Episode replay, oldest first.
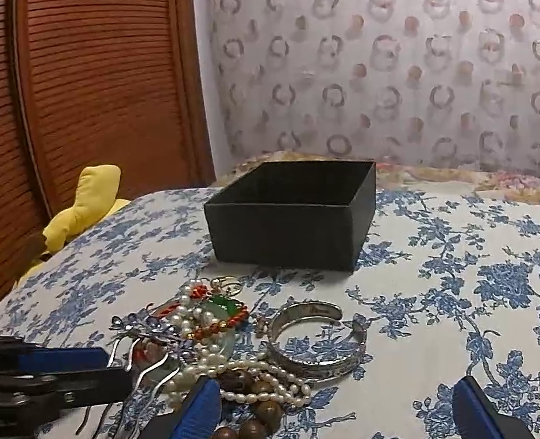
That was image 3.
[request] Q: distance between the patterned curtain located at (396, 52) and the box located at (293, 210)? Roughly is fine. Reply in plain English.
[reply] It's about 198 cm.
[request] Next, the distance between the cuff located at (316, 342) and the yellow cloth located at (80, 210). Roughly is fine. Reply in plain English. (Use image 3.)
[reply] It's about 65 cm.
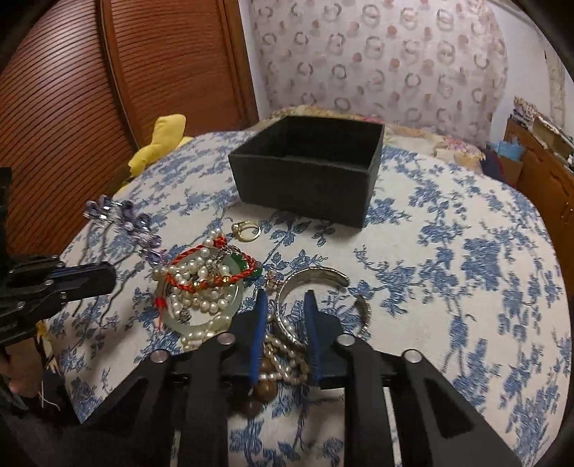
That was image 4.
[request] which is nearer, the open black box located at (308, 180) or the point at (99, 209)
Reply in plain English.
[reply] The closer one is the point at (99, 209).
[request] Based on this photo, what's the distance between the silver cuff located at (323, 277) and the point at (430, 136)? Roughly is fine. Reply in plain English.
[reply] Around 130 cm.
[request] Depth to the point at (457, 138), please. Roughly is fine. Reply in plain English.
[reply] 136 cm or so.
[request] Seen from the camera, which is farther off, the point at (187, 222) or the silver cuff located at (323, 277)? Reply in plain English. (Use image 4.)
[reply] The point at (187, 222), it's more distant.
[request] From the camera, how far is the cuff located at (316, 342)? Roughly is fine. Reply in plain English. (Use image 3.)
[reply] Approximately 21 cm.
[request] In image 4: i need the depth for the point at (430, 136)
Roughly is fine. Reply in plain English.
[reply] About 96 cm from the camera.
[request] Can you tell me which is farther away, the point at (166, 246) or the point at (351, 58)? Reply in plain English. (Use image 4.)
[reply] Probably the point at (351, 58).
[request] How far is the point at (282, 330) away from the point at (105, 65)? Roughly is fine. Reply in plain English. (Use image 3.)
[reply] About 113 cm.
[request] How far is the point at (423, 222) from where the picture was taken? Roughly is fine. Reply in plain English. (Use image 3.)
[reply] Maybe 34 cm.
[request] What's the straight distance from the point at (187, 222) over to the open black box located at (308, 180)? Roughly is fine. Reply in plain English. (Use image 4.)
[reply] I'd say 14 cm.
